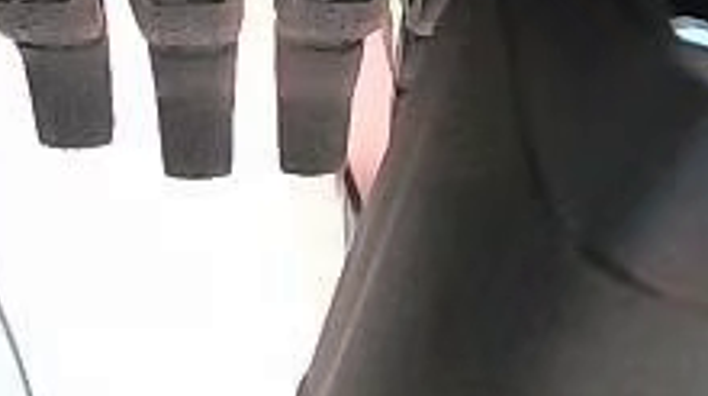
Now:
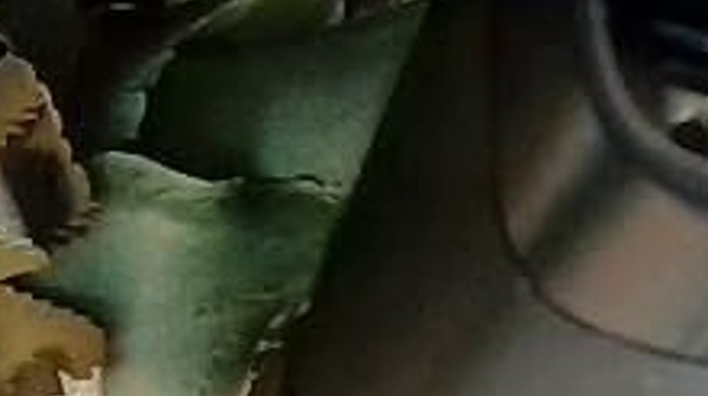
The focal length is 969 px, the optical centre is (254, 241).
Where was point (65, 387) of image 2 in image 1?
out of view
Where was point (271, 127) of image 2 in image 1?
out of view
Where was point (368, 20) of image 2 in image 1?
moved
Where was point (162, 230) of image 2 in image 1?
out of view
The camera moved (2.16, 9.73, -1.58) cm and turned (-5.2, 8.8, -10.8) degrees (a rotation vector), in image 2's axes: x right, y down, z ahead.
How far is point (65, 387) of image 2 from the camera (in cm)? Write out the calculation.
Match in image 1: out of view, so can't triangulate
Depth ~ 8.9 cm
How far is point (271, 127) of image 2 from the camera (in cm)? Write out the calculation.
Match in image 1: out of view, so can't triangulate
Depth ~ 8.5 cm
